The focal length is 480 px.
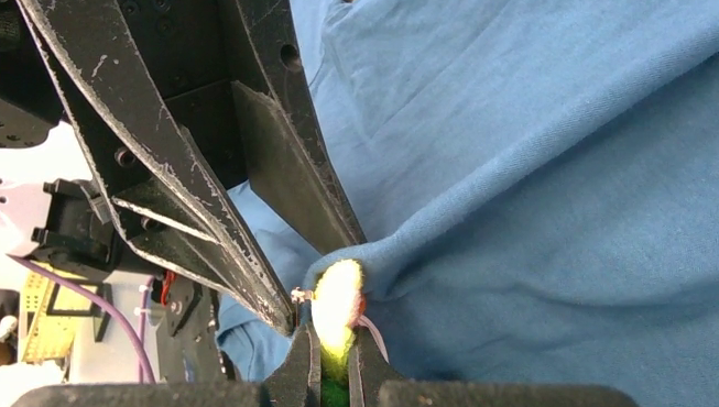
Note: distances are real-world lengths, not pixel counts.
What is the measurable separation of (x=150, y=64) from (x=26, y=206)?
1.164 ft

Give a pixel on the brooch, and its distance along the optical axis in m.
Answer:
(336, 305), 0.134 m

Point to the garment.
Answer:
(585, 162)

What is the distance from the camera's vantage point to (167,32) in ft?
0.53

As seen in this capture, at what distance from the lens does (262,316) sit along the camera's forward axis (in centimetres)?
15.4

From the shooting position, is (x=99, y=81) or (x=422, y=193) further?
(x=422, y=193)

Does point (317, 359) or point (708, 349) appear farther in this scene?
point (708, 349)

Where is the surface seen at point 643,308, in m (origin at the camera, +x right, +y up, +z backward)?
(0.092, -0.034, -0.157)

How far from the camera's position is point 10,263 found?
0.99m

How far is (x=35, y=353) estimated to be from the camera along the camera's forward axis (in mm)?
968

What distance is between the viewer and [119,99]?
13.4cm

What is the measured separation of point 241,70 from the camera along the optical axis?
17.5 centimetres

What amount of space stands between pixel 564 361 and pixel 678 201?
6.8 cm

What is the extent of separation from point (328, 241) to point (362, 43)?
178 mm

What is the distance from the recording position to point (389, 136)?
277mm

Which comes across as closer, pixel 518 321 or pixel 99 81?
pixel 99 81

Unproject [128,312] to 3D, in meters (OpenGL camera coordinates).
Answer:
(-0.329, -0.156, -0.663)

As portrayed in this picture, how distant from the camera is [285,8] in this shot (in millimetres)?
168

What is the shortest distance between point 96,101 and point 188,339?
1.261 ft
